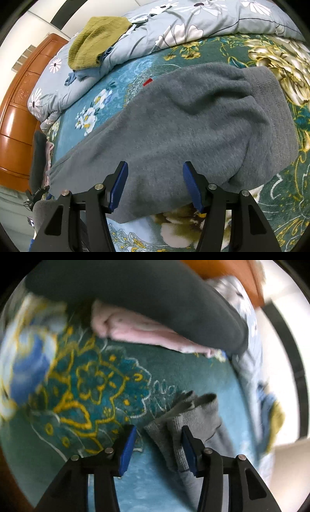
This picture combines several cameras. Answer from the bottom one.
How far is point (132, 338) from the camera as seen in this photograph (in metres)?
0.128

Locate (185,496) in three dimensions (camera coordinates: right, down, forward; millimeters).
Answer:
(42, 145, 122)

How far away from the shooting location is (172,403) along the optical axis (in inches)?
5.88

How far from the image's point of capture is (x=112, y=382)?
0.384 feet

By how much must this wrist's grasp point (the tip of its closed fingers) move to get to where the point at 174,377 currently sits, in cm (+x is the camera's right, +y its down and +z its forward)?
(2.4, -5.9, 3.0)

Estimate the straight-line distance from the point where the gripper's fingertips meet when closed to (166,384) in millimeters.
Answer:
55

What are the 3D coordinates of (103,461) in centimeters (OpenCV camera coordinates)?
(-3.5, 4.3, 6.5)

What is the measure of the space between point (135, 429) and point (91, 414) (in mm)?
44

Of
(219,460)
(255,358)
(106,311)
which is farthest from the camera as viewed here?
(255,358)

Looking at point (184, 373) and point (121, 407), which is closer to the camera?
point (121, 407)

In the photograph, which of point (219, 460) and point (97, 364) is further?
point (97, 364)

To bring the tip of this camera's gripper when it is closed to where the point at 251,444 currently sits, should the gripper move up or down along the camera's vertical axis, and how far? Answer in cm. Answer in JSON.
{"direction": "down", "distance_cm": 14.7}

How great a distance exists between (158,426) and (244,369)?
1.294 feet

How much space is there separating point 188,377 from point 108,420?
127 millimetres

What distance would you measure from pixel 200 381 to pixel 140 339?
11.8cm

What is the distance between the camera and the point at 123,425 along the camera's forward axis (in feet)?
0.374

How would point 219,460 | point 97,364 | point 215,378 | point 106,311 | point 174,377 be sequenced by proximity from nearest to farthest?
point 219,460, point 106,311, point 97,364, point 174,377, point 215,378

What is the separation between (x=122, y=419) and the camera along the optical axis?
114mm

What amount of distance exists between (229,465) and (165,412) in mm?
94

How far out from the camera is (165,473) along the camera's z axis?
0.120 m

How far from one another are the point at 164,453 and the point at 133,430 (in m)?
0.043

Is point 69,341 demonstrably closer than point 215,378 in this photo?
Yes

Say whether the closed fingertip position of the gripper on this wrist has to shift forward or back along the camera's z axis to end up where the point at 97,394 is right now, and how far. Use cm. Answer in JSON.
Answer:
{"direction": "back", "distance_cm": 2.4}

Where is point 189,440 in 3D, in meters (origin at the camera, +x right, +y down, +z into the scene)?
(0.028, 0.038, 0.094)

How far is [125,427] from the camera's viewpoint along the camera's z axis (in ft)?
0.370

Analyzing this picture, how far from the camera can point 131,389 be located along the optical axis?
0.127 metres

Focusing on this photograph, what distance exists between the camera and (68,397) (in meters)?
0.089
